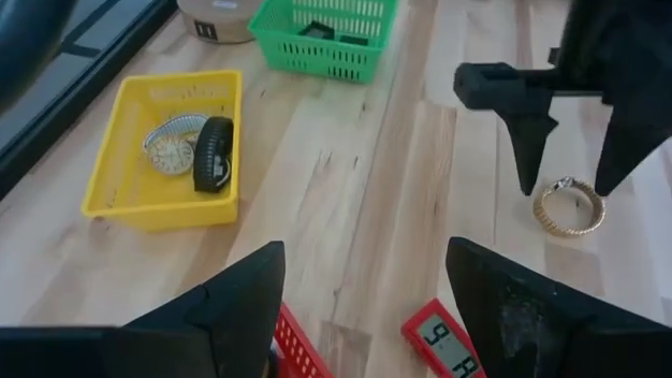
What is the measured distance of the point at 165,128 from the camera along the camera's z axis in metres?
0.346

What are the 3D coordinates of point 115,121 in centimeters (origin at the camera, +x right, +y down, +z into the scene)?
(-19.3, -5.9, 30.4)

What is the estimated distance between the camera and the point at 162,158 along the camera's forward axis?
0.319 m

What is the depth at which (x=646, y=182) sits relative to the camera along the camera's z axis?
1.115ft

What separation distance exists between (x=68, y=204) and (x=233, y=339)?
1.135 feet

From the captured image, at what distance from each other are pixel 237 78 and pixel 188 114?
0.069m

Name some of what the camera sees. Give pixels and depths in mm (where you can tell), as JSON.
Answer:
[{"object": "watch", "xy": [171, 148], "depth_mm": 319}, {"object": "yellow bin", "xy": [119, 189], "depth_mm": 295}, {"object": "black band", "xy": [214, 154]}]

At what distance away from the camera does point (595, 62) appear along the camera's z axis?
0.680ft

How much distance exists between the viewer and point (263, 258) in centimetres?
8.9

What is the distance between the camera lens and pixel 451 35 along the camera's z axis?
0.466 meters

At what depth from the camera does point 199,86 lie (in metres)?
0.342

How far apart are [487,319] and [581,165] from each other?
347 mm

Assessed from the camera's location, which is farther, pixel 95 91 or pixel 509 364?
pixel 95 91

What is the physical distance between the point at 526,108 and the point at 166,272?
29.7cm

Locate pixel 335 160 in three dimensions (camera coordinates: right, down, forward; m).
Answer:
(-0.001, -0.029, 0.352)

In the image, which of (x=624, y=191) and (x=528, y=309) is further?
(x=624, y=191)

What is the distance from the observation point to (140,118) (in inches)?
13.37

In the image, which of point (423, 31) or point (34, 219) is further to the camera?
point (423, 31)
